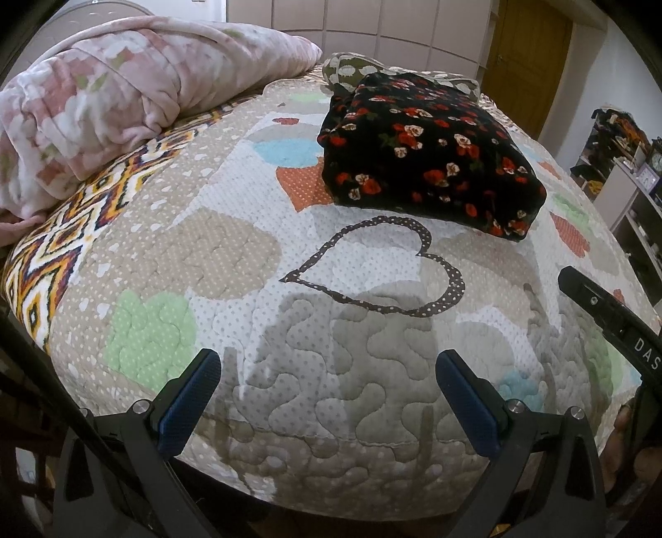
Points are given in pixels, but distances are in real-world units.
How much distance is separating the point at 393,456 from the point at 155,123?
57.8 cm

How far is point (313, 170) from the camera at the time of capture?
25.9 cm

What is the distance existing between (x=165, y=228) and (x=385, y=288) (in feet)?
0.637

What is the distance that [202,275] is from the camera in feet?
0.535

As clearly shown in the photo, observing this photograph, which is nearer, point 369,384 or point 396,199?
point 369,384

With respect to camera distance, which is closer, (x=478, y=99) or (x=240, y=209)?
(x=240, y=209)

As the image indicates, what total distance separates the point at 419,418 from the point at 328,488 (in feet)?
0.203

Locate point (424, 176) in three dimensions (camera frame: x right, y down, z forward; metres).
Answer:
(0.079, -0.084, 0.190)

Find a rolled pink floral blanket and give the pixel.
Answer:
(107, 99)

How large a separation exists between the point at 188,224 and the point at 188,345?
0.117 meters

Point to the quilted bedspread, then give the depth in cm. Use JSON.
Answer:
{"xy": [256, 265], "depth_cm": 17.1}

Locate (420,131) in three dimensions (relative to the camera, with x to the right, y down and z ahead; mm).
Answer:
(76, -122, 178)

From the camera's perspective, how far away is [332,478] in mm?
101

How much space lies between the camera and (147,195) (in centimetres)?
22.7

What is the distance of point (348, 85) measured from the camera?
47.3cm

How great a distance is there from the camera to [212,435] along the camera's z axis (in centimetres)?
10.7

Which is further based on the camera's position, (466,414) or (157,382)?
(157,382)

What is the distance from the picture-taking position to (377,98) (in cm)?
21.2

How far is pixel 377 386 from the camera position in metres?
0.125
